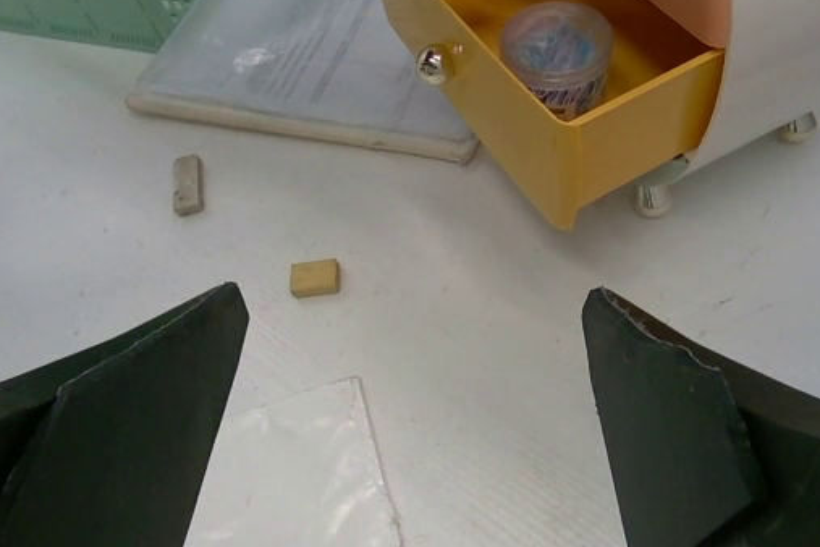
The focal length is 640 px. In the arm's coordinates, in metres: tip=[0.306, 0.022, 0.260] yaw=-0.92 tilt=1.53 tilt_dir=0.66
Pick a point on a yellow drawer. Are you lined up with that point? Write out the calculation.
Yellow drawer: pixel (654, 117)
Where the gripper would land if lowered vertically: (478, 527)
Offset right in the image ≈ 0.097 m
Offset up in the image ≈ 0.145 m
Image right, in the arm's axes = (cos(yaw), sin(yaw)) = (cos(-0.92), sin(-0.92)) = (0.606, -0.796)
Image up, in the arm's axes = (-sin(yaw), cos(yaw)) = (0.796, 0.606)
Move = offset right · image right + offset up · image up = 0.097 · (0.606, -0.796) + 0.145 · (0.796, 0.606) = (0.174, 0.011) m
Goal = tip + move = (0.306, 0.022) + (0.174, 0.011) = (0.480, 0.033) m
Distance to move = √(0.174² + 0.011²) = 0.174 m
Lined up (within 0.02 m)? 0.174 ≥ 0.02, so no
